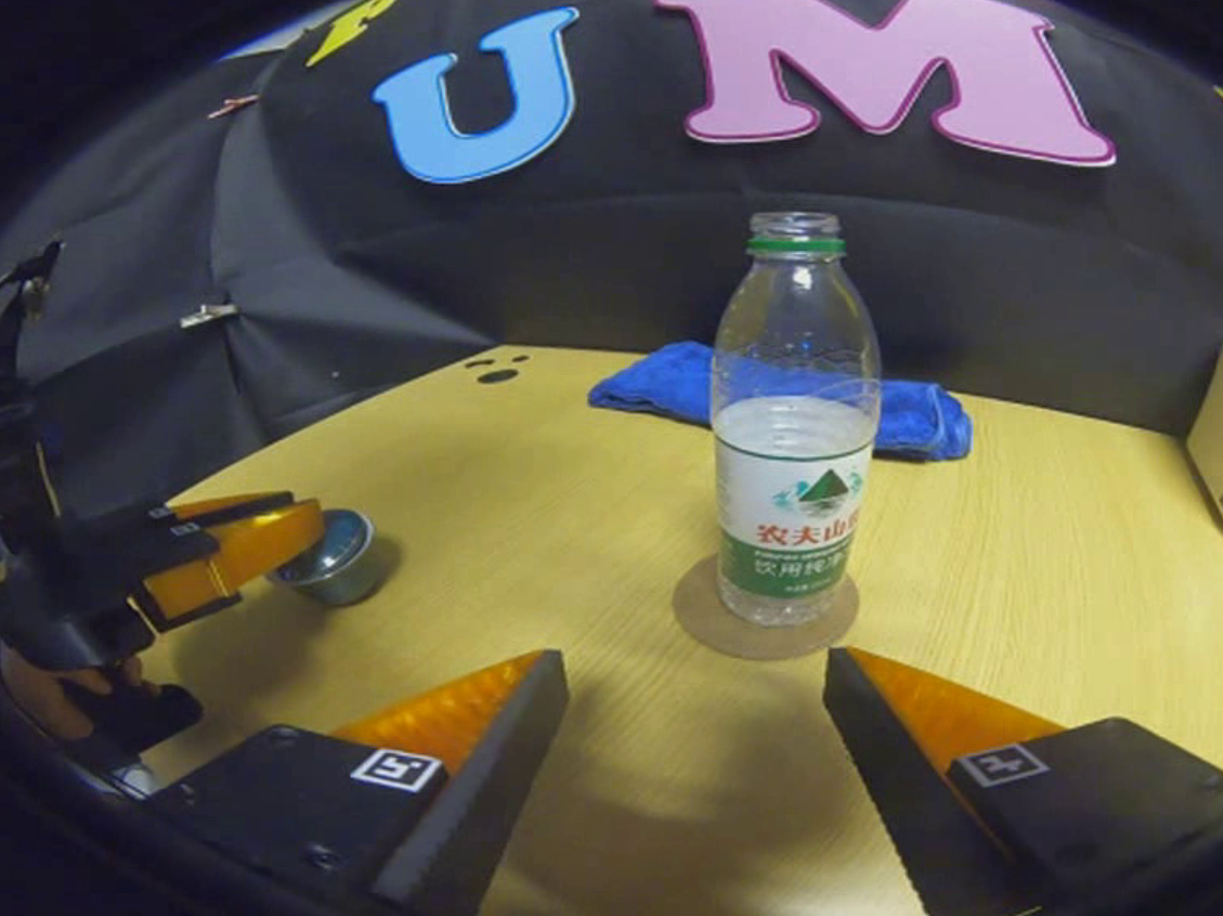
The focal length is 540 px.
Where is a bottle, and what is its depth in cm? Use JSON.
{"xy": [794, 346], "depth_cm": 16.7}
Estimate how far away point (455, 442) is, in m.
0.471
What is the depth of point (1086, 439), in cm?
41.8
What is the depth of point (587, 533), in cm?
33.8
